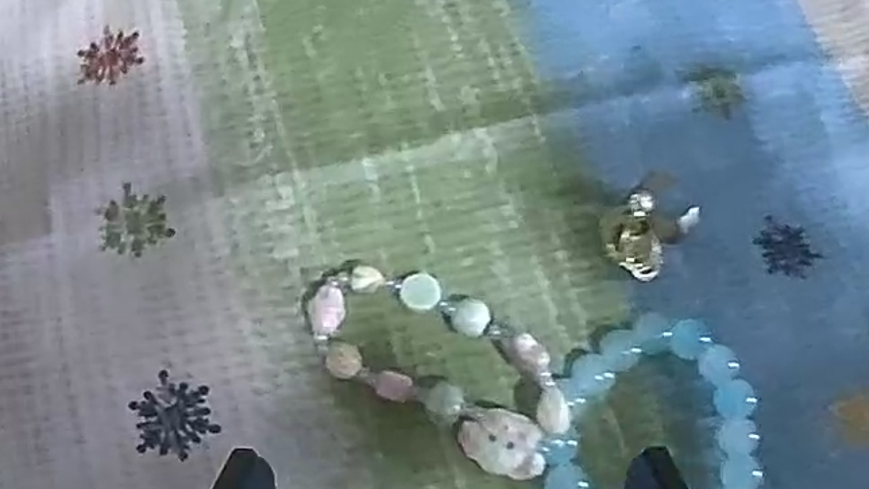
**the jewelry at (x=495, y=439), width
(in centimetres) Digits only.**
3.1

